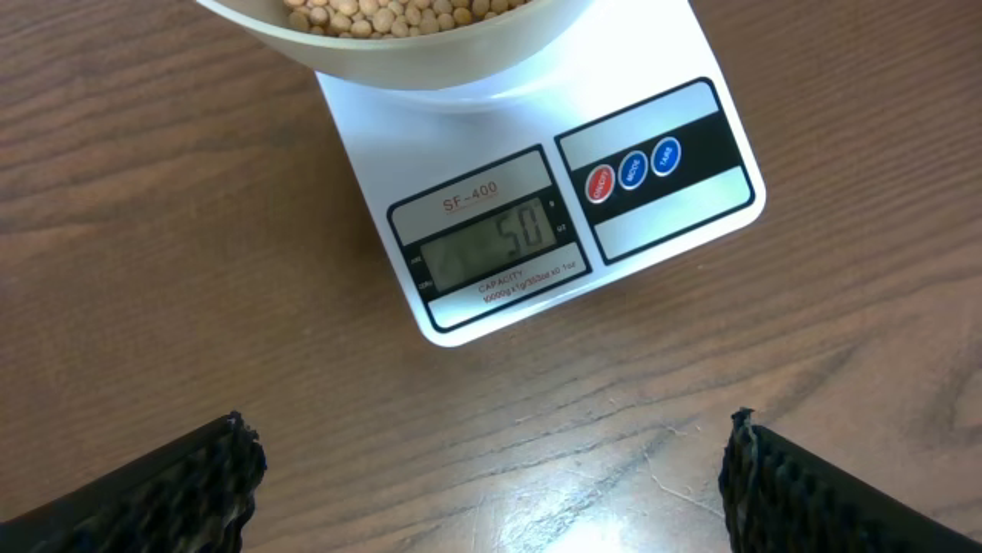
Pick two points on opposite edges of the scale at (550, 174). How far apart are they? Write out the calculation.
Real span ≈ 14.9 cm
Edge pixels: (374, 216), (721, 77)
Span in the image = √((721 - 374)² + (216 - 77)²) = 374 px
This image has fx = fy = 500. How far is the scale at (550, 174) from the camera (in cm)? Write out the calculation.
Distance from the camera = focal length · real span / span in the image = 500 · 14.9 / 374 = 19.9 cm
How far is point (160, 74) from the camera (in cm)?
22.8
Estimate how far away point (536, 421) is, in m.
0.21
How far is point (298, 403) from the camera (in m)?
0.21
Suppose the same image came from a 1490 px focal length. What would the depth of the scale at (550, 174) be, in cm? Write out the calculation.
Distance from the camera = focal length · real span / span in the image = 1490 · 14.9 / 374 = 59.4 cm
